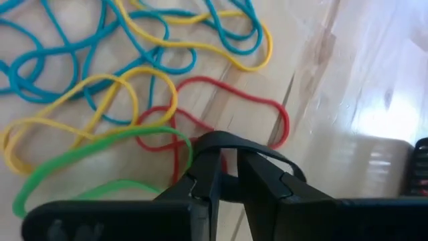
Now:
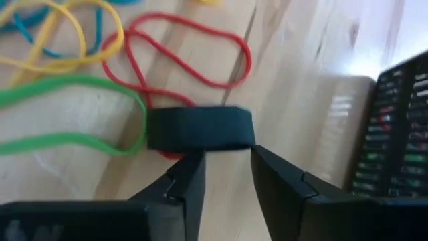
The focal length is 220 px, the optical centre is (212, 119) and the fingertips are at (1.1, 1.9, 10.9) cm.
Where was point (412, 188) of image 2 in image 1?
out of view
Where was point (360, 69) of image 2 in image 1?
[395, 133]
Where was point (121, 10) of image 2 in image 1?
[173, 78]
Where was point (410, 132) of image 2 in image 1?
out of view
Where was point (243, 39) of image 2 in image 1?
[281, 105]
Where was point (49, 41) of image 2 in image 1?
[108, 108]
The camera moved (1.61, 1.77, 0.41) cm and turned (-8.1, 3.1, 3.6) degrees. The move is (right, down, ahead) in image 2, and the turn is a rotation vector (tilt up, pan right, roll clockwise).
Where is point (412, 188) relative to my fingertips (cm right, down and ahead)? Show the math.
Same point in image 1: out of view, so can't triangulate
Estimated depth ≈ 11.3 cm
Right of the camera ≈ 10.5 cm
Down from the camera ≈ 3.6 cm
From the fingertips = (right, down, depth) − fingertips = (10.5, 3.6, 11.3) − (1.1, 1.9, 10.9) = (9.4, 1.7, 0.4) cm
Is that point where the fingertips would close? no
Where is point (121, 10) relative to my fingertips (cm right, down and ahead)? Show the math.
Same point in image 1: (173, 78)
Lens distortion: small
Corrected for the turn = (173, 78) rotated by (8.1, -3.1, -3.6) degrees = (155, 47)
Disparity in y = 47 − 10 = 37 px
Pixels from centre = 47 − 119 = -72 px
Depth = (focal length × move down − pixels from centre × move ahead) / disparity = (220 × 1.77 − (-72) × 0.41) / 37 = (389.4 − (-29.52)) / 37 = 418.92 / 37 = 11.3 cm
Right of the camera = (x − centre x) × depth / focal length = (121 − 212) × 11.3 / 220 = -4.7 cm
Down from the camera = (y − centre y) × depth / focal length = (10 − 119) × 11.3 / 220 = -5.6 cm
From the fingertips = (right, down, depth) − fingertips = (-4.7, -5.6, 11.3) − (1.1, 1.9, 10.9) = (-5.8, -7.5, 0.4) cm
Is that point where the fingertips would close? no
